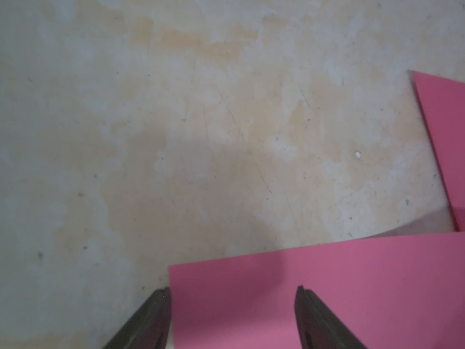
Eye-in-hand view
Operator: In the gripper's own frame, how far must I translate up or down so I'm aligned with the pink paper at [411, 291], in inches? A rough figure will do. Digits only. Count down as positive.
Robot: 1
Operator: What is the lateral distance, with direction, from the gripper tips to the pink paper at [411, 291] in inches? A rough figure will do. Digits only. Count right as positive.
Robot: 5
